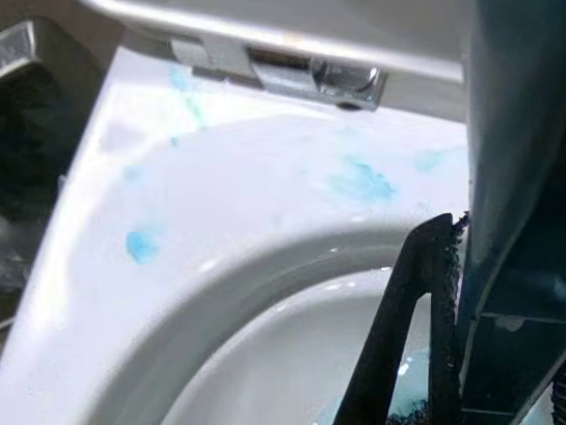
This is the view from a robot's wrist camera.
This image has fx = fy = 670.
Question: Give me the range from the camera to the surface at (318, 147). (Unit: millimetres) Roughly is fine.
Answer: ~316 mm

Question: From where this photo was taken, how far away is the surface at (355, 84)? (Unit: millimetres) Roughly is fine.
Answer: ~307 mm

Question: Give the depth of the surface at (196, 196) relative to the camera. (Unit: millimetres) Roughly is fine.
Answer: ~328 mm

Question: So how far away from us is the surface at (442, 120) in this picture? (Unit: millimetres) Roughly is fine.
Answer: ~299 mm

